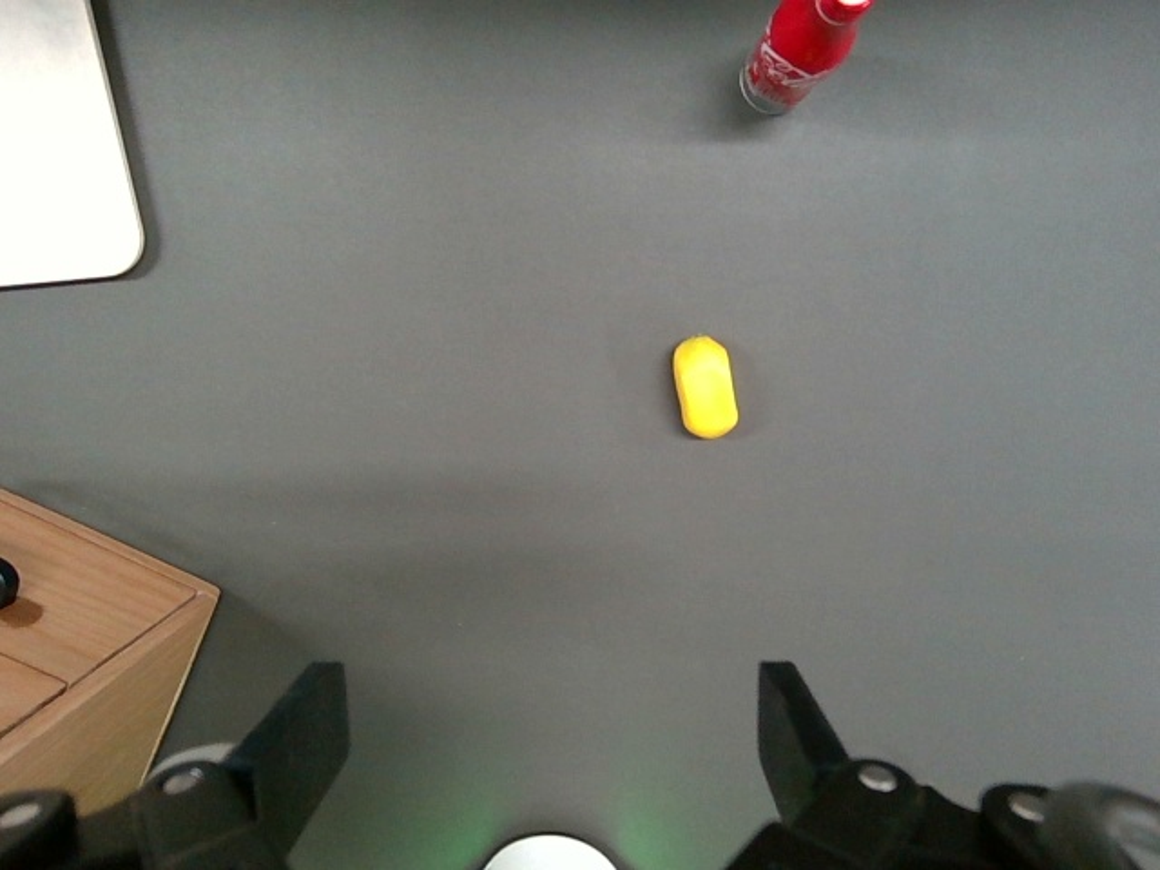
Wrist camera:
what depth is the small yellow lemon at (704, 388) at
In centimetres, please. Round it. about 54 centimetres
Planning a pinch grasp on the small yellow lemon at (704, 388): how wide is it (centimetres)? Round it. about 5 centimetres
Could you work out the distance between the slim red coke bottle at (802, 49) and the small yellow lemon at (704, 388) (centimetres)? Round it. about 23 centimetres
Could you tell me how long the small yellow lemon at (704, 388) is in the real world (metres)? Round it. about 0.08 metres
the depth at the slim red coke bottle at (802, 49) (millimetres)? about 403 millimetres
